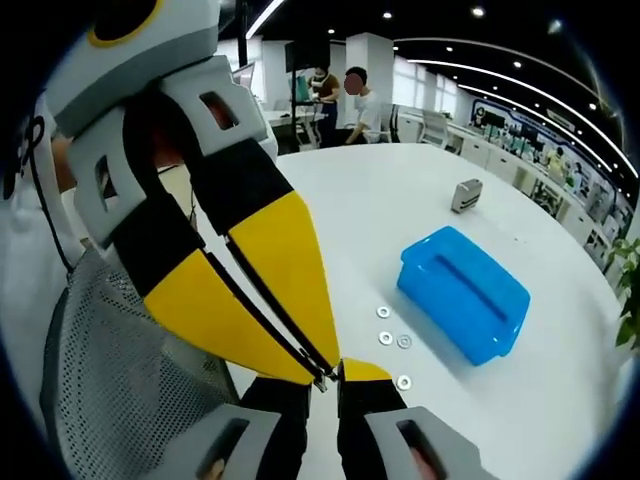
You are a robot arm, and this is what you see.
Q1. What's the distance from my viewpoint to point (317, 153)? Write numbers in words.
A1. six hundred sixty-nine millimetres

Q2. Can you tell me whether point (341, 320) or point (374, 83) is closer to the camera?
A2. point (341, 320)

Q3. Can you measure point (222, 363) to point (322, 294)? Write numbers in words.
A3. one hundred eighty-four millimetres

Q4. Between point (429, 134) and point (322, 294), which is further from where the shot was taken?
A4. point (429, 134)

